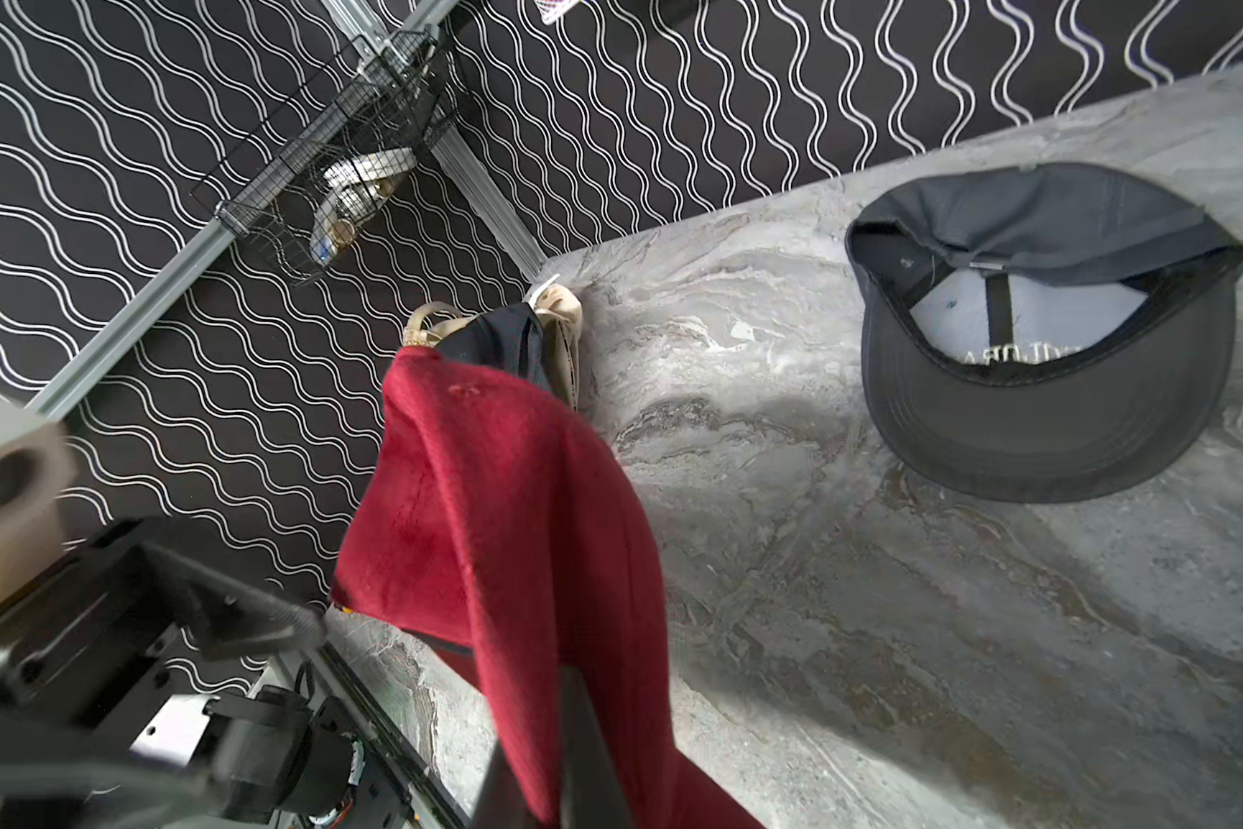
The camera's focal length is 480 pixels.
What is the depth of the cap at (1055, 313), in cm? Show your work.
Actual size ~ 22.6 cm
Edges: (1038, 165), (1077, 500)
Size in the image = sqrt((1077 - 1038)**2 + (500 - 165)**2) = 337 px
Depth = focal length * actual size / size in the image = 480 * 22.6 / 337 = 32.2 cm
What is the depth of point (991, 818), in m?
0.230
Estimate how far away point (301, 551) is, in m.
0.732
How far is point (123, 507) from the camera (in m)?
0.588
